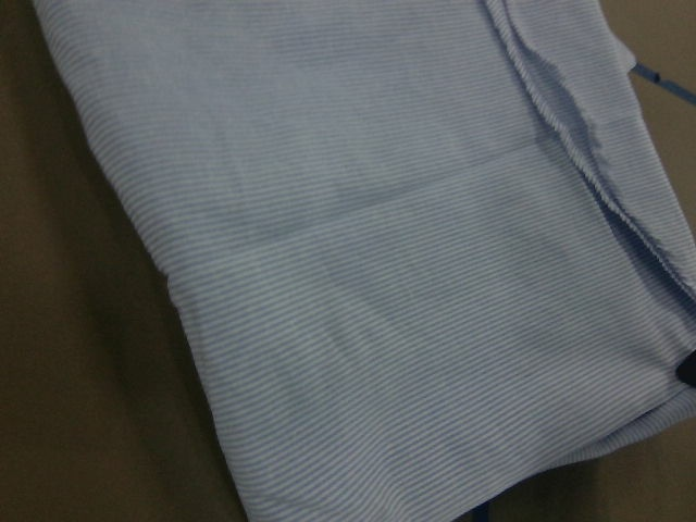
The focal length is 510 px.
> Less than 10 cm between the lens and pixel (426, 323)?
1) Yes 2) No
2) No
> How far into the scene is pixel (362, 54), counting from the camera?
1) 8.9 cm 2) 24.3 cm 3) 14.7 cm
2) 24.3 cm
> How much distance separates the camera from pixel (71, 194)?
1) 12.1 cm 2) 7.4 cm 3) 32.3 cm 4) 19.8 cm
4) 19.8 cm
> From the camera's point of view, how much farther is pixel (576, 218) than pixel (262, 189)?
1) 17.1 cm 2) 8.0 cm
2) 8.0 cm
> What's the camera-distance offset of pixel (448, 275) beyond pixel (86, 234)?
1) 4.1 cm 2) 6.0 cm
1) 4.1 cm
